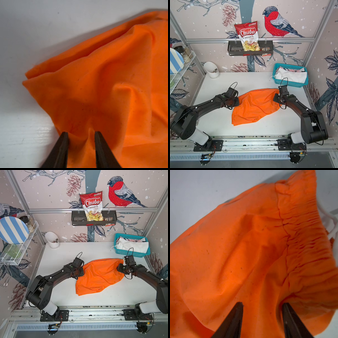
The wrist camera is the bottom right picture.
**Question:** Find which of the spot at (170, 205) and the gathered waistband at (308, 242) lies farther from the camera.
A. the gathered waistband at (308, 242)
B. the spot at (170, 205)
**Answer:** B

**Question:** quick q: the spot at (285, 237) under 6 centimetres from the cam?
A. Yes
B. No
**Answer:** B

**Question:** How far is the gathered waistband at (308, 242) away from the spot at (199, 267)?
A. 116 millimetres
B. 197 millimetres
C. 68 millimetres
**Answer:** B

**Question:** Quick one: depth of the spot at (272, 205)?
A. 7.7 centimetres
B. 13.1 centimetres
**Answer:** B

